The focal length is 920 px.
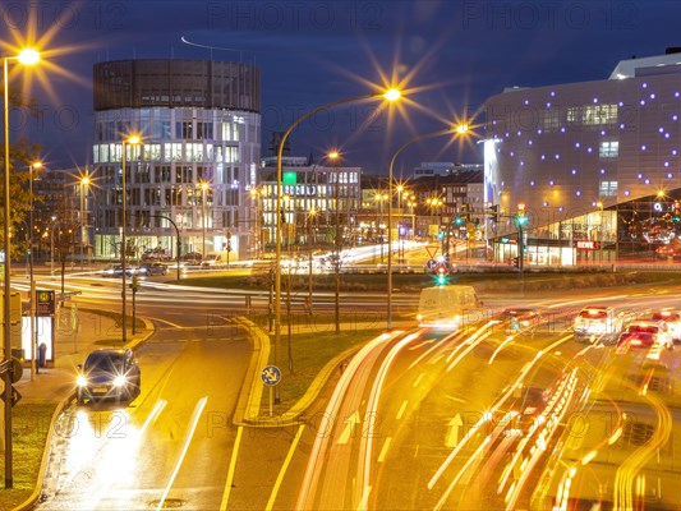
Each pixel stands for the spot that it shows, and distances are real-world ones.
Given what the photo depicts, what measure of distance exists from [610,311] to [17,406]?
25.8 meters

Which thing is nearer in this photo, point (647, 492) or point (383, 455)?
point (647, 492)

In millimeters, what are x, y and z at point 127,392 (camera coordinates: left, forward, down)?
(5829, 25152, 3753)

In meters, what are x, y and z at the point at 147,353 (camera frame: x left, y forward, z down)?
(7.37, 35.15, 3.73)

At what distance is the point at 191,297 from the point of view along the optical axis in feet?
204

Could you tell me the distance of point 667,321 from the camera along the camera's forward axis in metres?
37.4

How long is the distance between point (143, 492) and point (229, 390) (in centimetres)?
1065

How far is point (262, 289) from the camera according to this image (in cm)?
6670

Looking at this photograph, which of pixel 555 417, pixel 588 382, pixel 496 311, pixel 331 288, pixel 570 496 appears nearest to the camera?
pixel 570 496

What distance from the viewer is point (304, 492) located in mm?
16151

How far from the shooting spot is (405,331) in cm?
4071

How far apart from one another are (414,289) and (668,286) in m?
20.4

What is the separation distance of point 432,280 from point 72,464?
160ft

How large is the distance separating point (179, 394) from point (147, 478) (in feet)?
29.9

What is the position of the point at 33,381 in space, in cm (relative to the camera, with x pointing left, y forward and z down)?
(927, 2779, 380)

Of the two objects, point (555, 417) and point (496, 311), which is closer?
point (555, 417)

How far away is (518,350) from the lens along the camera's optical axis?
34.7m

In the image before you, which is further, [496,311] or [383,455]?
[496,311]

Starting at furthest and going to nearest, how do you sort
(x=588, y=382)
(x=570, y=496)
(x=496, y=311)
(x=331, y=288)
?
(x=331, y=288), (x=496, y=311), (x=588, y=382), (x=570, y=496)

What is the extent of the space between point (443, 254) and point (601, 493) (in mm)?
47995

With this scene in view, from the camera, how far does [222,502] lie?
15.6 metres

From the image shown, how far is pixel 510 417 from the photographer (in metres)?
22.4

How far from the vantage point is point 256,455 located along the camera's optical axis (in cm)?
1913
